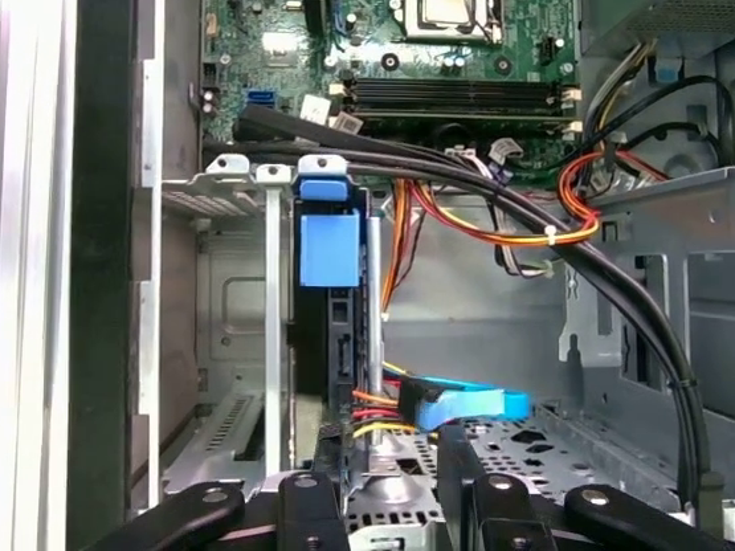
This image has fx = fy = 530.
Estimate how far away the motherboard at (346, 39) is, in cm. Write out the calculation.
True span ≈ 24.5 cm
Edges: (203, 39), (574, 39)
Apparent span = 574 − 203 = 371 px
Distance from the camera = focal length × true span ÷ apparent span = 530 × 24.5 ÷ 371 = 35.0 cm
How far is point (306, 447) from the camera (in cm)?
19.0
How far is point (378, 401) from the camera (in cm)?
19.0
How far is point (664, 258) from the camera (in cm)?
25.8
